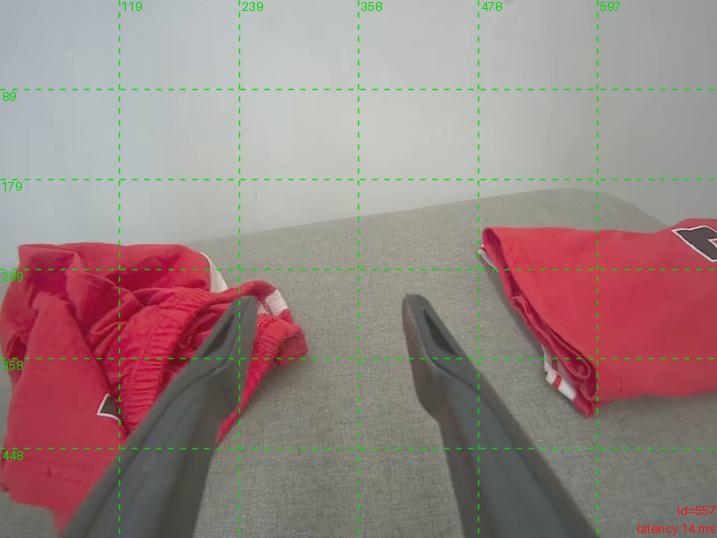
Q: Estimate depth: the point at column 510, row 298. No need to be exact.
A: About 27 centimeters.
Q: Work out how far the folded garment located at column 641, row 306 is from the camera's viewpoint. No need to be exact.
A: About 24 centimeters.
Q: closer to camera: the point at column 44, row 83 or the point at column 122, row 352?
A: The point at column 122, row 352.
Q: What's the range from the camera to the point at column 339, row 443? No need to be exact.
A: About 20 centimeters.
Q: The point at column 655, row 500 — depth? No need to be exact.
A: About 17 centimeters.
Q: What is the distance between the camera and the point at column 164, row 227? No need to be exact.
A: About 60 centimeters.
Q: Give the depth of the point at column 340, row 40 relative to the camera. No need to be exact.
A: About 49 centimeters.
